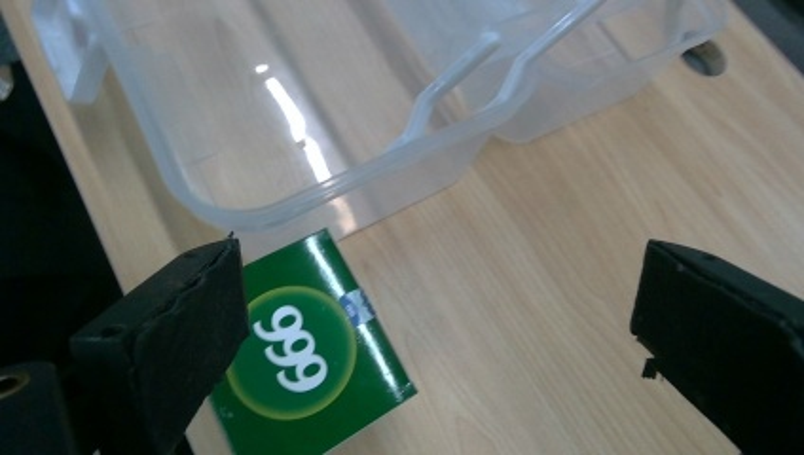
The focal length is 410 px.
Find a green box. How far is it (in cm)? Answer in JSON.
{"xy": [317, 378], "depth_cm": 17.0}
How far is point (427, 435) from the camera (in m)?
0.239
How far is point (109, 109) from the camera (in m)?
0.275
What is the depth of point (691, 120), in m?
0.358
